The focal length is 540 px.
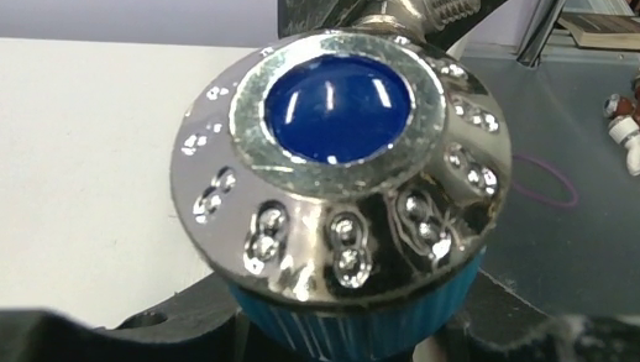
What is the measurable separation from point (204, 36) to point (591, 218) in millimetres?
626

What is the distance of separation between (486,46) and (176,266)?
57.3 cm

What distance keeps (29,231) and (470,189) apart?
653 mm

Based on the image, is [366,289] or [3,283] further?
[3,283]

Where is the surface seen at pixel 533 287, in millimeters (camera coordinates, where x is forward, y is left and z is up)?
(599, -246, -123)

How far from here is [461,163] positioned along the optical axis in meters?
0.059

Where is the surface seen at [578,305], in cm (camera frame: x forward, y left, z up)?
(58.6, -29.6, -14.3)

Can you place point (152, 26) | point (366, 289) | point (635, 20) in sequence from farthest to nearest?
point (635, 20), point (152, 26), point (366, 289)

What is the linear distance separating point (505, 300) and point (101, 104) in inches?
28.84

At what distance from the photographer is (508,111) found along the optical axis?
0.763m

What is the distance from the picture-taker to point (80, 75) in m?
0.762

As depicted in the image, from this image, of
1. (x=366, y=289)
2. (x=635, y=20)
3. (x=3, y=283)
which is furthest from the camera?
(x=635, y=20)

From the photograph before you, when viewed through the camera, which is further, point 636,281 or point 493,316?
point 636,281

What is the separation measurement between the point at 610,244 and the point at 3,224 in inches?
27.80

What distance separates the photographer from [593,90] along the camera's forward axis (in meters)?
0.799

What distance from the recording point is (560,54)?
33.07 inches

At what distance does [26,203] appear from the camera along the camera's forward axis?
641 millimetres

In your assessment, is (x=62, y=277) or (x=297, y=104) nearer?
(x=297, y=104)

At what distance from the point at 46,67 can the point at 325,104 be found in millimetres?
810

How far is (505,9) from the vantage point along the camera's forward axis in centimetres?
78.3

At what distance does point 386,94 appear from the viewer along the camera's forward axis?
6.1 centimetres

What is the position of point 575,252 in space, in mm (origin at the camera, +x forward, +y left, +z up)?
(627, -313, -88)

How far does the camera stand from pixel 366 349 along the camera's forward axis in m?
0.067
